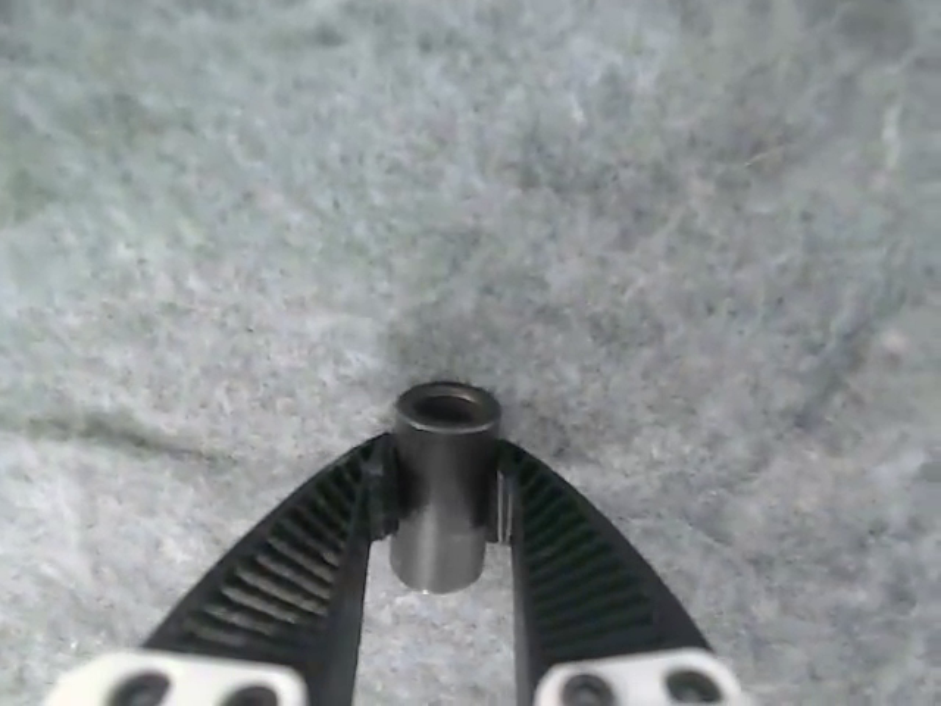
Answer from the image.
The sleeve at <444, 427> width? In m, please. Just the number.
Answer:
0.017
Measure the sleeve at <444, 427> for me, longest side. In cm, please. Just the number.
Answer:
3.8
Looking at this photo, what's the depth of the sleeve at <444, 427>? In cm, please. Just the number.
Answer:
10.8
